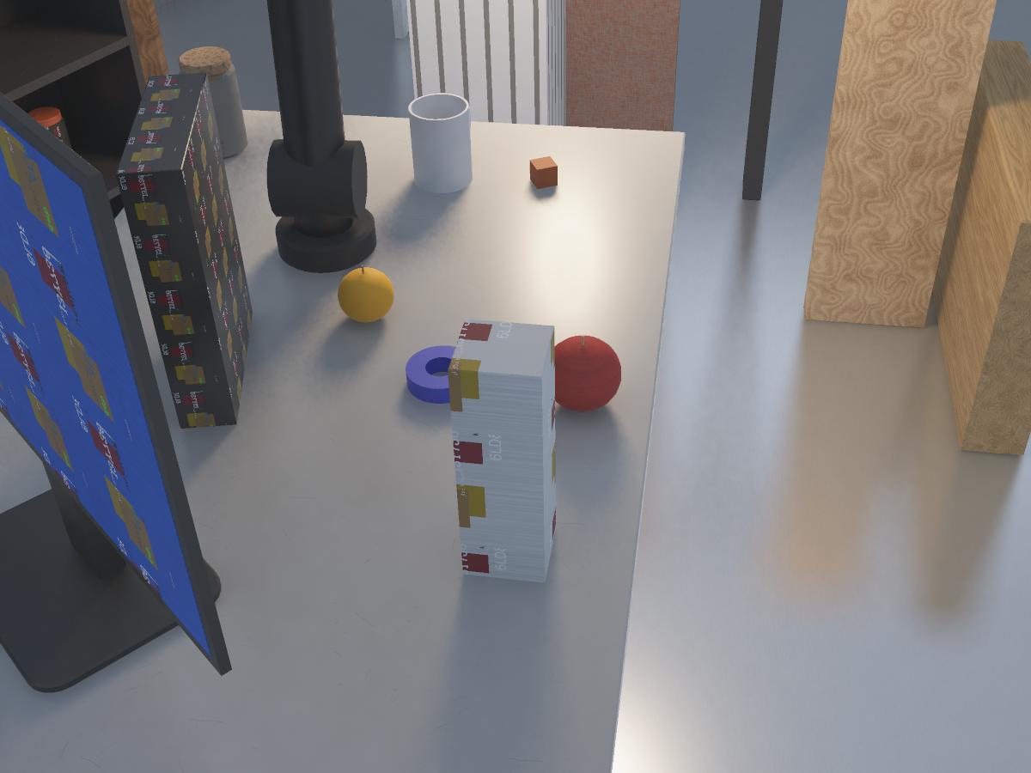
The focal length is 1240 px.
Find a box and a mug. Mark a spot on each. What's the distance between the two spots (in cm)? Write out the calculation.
Box: pixel (504, 447), depth ≈ 96.1 cm
Mug: pixel (441, 143), depth ≈ 152.6 cm
Difference across the image ≈ 35.7 cm
Depth difference = 152.6 - 96.1 = 56.5 cm
Total distance = sqrt(difference across the image^2 + depth difference^2) = sqrt(35.7^2 + 56.5^2) = 66.8 cm
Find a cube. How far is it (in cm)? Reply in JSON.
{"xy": [543, 172], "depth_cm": 156.0}
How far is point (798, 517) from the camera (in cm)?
242.3
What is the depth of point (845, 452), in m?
2.568
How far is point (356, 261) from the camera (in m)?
1.436
